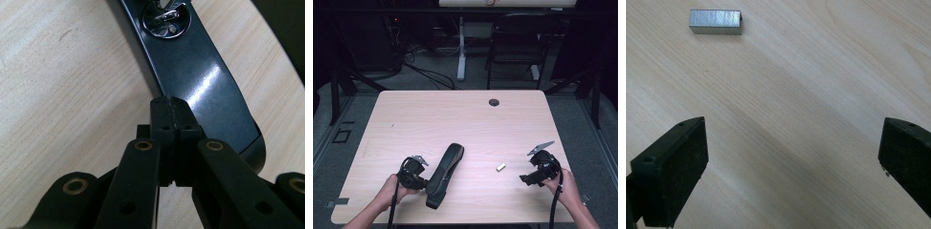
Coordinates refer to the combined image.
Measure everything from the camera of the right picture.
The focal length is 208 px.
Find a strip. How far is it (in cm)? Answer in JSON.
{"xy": [715, 22], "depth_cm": 13.6}
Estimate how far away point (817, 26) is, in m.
0.146
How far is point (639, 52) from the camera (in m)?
0.145
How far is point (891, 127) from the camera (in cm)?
8.6
